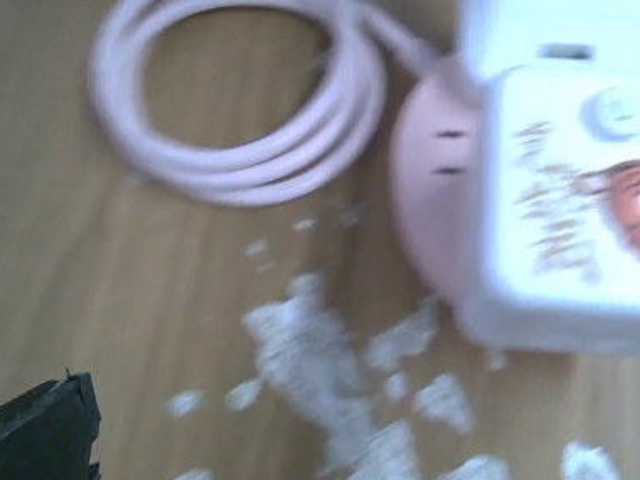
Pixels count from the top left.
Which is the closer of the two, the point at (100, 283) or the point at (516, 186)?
The point at (516, 186).
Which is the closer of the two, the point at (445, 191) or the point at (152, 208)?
The point at (445, 191).
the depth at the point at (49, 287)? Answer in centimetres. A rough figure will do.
Approximately 23 cm.
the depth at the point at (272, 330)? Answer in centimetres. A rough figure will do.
Approximately 22 cm.
